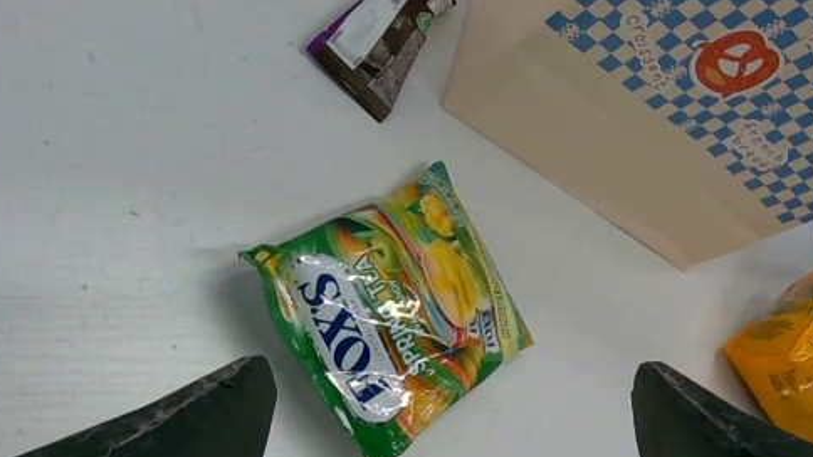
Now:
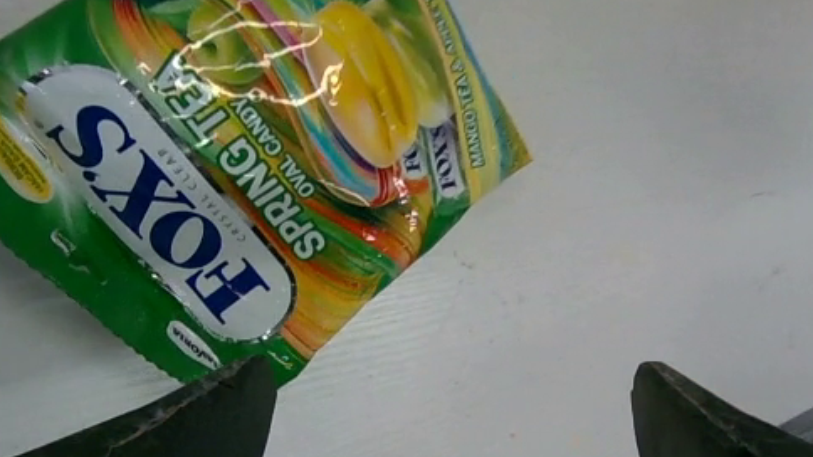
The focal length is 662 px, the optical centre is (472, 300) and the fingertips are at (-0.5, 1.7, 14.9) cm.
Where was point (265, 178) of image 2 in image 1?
[399, 323]
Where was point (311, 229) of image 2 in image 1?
[419, 357]
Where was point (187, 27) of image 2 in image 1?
[371, 243]
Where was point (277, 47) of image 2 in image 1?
[410, 257]
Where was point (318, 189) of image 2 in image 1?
[425, 333]
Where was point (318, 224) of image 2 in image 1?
[423, 354]
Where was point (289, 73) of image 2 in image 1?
[415, 271]
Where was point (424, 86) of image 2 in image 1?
[478, 288]
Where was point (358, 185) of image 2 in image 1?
[446, 334]
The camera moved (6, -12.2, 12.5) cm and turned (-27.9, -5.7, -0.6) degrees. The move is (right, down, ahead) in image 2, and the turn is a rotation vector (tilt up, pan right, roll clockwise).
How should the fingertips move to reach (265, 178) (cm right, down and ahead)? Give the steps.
In image 1: (399, 323)
Lens distortion: small
With the camera's turn undone = (399, 323) rotated by (27.9, 5.7, 0.6) degrees = (464, -21)
Parallax in x = 464 − 265 = 199 px
Pixels from centre = 464 − 472 = -8 px
Depth = (focal length × move right − pixels from centre × move ahead) / parallax = (662 × 6 − (-8) × 12.5) / 199 = (3972 − (-100)) / 199 = 4072 / 199 = 20.5 cm
Right of the camera = (x − centre x) × depth / focal length = (265 − 472) × 20.5 / 662 = -6.4 cm
Down from the camera = (y − centre y) × depth / focal length = (178 − 300) × 20.5 / 662 = -3.8 cm
From the fingertips = (right, down, depth) − fingertips = (-6.4, -3.8, 20.5) − (-0.5, 1.7, 14.9) = (-5.9, -5.5, 5.6) cm
Is that point where the fingertips would close? no
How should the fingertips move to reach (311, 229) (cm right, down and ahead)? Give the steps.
In image 1: (419, 357)
Lens distortion: small
With the camera's turn undone = (419, 357) rotated by (27.9, 5.7, 0.6) degrees = (486, 19)
Parallax in y = 19 − 229 = -210 px
Pixels from centre = 19 − 300 = -281 px
Depth = (focal length × move down − pixels from centre × move ahead) / parallax = (662 × (-12.2) − (-281) × 12.5) / (-210) = (-8076.4 − (-3512.5)) / (-210) = -4563.9 / (-210) = 21.7 cm
Right of the camera = (x − centre x) × depth / focal length = (311 − 472) × 21.7 / 662 = -5.3 cm
Down from the camera = (y − centre y) × depth / focal length = (229 − 300) × 21.7 / 662 = -2.3 cm
From the fingertips = (right, down, depth) − fingertips = (-5.3, -2.3, 21.7) − (-0.5, 1.7, 14.9) = (-4.8, -4.0, 6.8) cm
Is that point where the fingertips would close? no
